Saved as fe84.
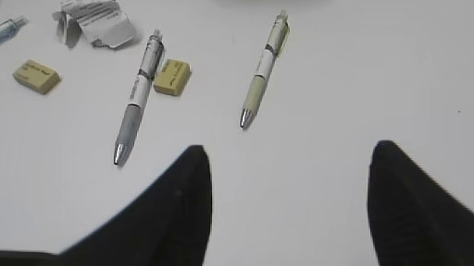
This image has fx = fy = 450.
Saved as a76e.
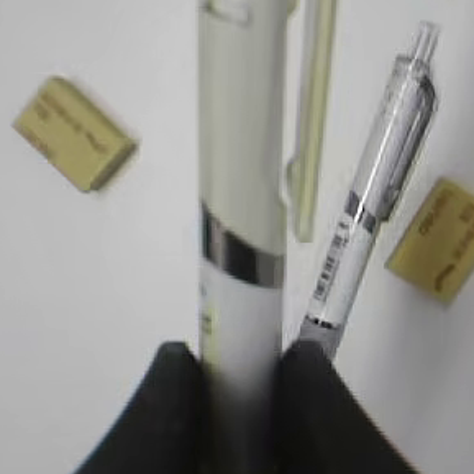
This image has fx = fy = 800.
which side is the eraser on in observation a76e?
Left

